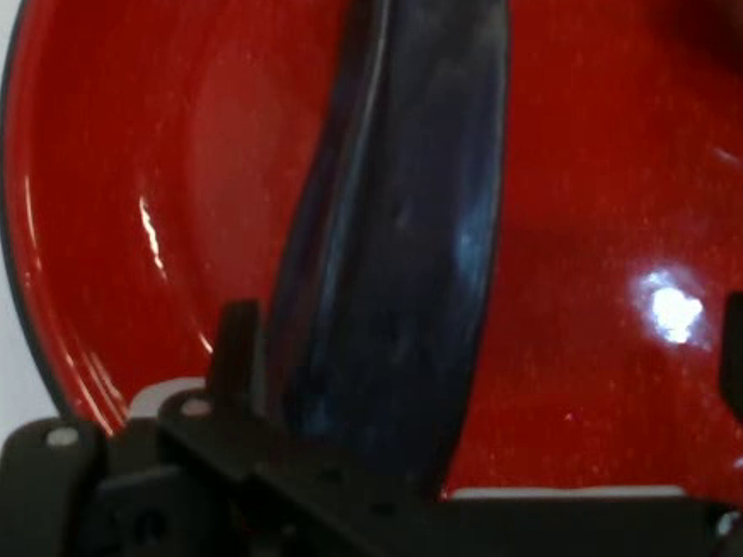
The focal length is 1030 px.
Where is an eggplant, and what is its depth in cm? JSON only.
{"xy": [377, 305], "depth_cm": 20.3}
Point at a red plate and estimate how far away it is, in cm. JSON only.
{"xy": [673, 181], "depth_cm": 24.0}
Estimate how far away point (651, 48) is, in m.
0.250
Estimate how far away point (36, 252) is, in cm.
22.8
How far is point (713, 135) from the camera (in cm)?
24.2
